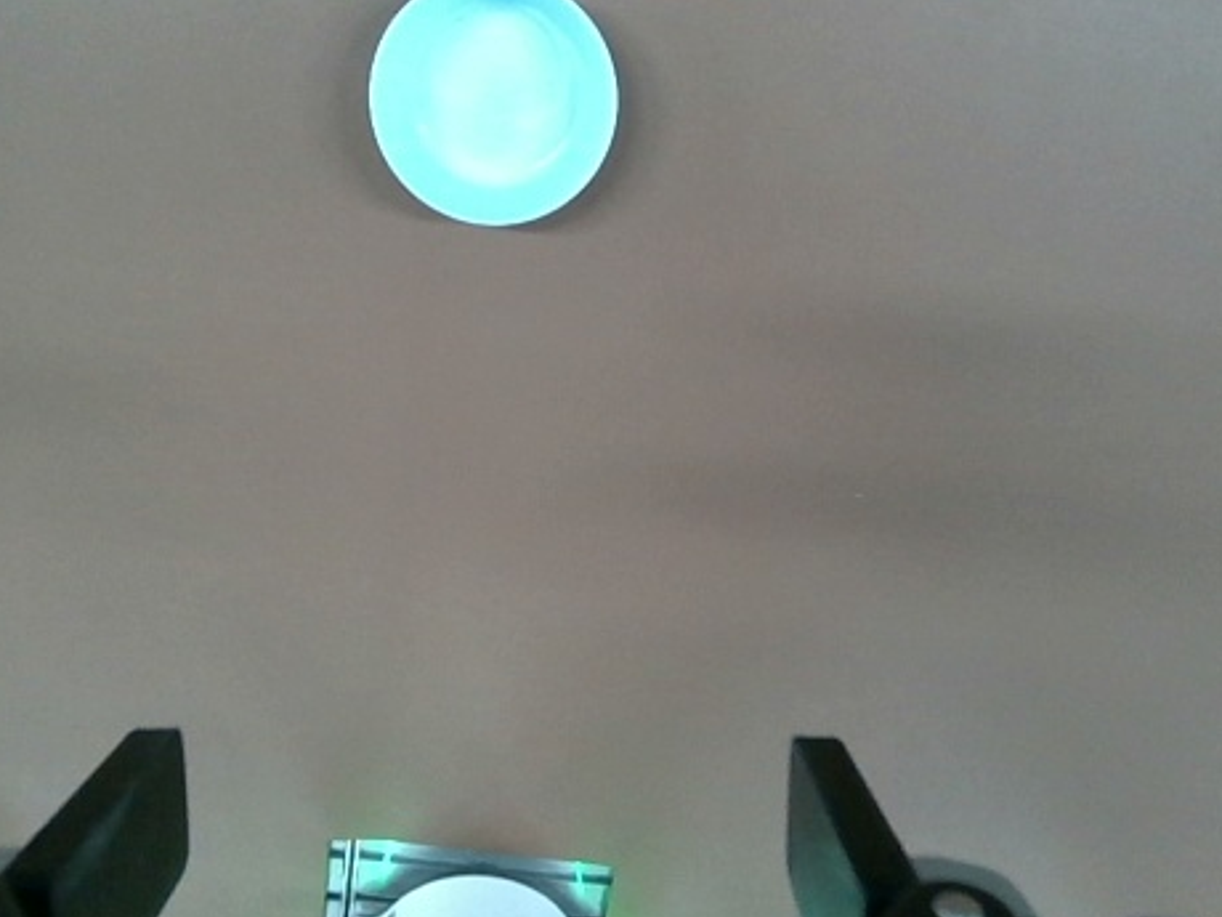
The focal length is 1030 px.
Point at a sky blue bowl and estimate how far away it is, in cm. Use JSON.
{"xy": [490, 75], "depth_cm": 53.2}
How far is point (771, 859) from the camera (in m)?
0.705
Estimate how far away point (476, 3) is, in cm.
51.2
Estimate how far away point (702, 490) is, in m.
0.612
